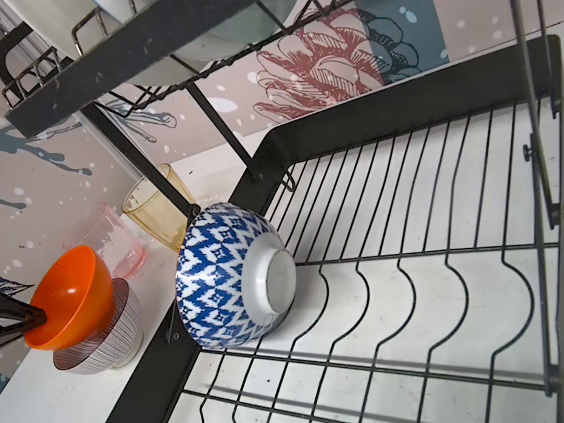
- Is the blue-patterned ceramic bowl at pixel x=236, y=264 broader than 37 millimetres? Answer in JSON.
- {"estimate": true}
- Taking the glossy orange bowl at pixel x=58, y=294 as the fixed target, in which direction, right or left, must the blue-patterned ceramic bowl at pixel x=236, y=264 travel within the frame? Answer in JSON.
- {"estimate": "left"}
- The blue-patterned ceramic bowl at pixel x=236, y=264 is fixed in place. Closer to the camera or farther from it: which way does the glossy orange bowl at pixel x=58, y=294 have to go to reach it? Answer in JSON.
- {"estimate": "closer"}
